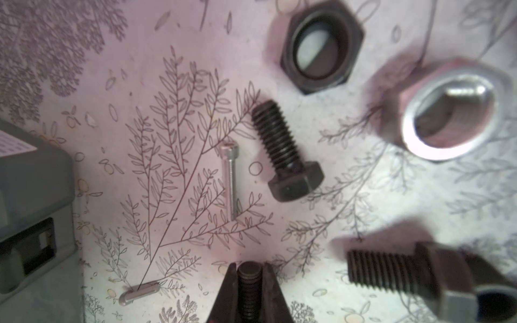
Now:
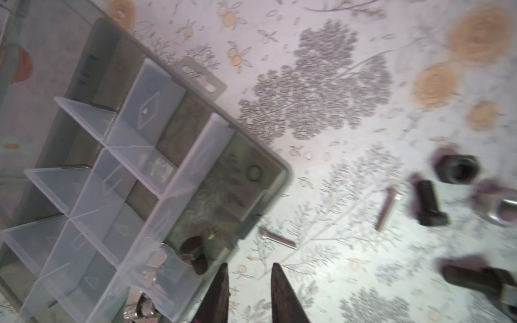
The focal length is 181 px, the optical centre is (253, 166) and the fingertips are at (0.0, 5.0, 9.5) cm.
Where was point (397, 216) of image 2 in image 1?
[253, 184]
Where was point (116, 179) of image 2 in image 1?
out of view
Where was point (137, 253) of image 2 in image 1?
out of view
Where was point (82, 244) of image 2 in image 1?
out of view
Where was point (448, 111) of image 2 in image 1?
out of view
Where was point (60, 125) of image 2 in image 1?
out of view
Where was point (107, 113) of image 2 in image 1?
out of view
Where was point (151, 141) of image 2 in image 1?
out of view
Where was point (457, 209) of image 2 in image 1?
[349, 143]
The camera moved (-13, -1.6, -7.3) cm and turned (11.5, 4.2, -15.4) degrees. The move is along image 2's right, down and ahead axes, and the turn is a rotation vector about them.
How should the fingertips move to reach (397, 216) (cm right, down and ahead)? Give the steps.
Match in image 1: (253, 184)
Lens distortion: small
With the camera's turn undone = (253, 184) rotated by (-11.5, -4.2, 15.4) degrees = (230, 219)
Disparity in x = 230 - 397 = -167 px
Pixels from centre = 230 - 253 = -23 px
Depth = (focal length * move right - pixels from centre * move ahead) / disparity = (181 * (-13) - (-23) * (-7.3)) / (-167) = (-2353 - 167.9) / (-167) = -2520.9 / (-167) = 15.1 cm
Right of the camera ~ 12.1 cm
Down from the camera ~ 3.9 cm
Offset = (right, down, depth) - fingertips = (12.1, 3.9, 15.1) - (0.0, 5.0, 9.5) = (12.1, -1.1, 5.6) cm
If I closed now, would that point be between the fingertips? no
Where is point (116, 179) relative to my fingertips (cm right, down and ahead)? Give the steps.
Match in image 1: out of view, so can't triangulate
Depth ~ 17.1 cm
Right of the camera = (x - centre x) * depth / focal length = (116 - 253) * 17.1 / 181 = -12.9 cm
Down from the camera = (y - centre y) * depth / focal length = (179 - 166) * 17.1 / 181 = 1.2 cm
Offset = (right, down, depth) - fingertips = (-12.9, 1.2, 17.1) - (0.0, 5.0, 9.5) = (-12.9, -3.8, 7.6) cm
If I closed now, would that point be between the fingertips? no
